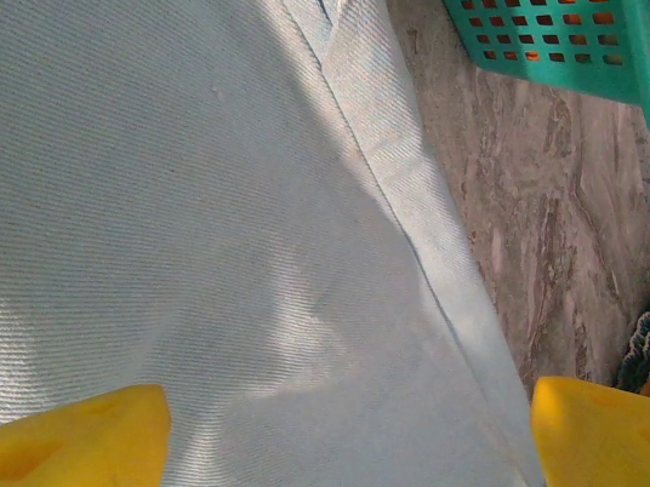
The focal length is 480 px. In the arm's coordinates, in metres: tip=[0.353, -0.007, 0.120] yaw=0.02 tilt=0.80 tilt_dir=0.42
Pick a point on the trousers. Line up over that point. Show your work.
Trousers: at (189, 179)
Spot straight below the gripper: (182, 313)
Offset right in the image ≈ 0.004 m
Offset up in the image ≈ 0.041 m
Image right, in the arm's axes = (cos(yaw), sin(yaw)) = (cos(0.02), sin(0.02)) = (1.000, 0.020)
Image up, in the arm's axes = (-sin(yaw), cos(yaw)) = (-0.020, 1.000)
Move = offset right × image right + offset up × image up = 0.004 × (1.000, 0.020) + 0.041 × (-0.020, 1.000) = (0.003, 0.041) m
Goal = tip + move = (0.353, -0.007) + (0.003, 0.041) = (0.356, 0.034) m
Length of the move = √(0.003² + 0.041²) = 0.041 m
Lined up before the move (within 0.02 m)? 0.041 ≥ 0.02, so no
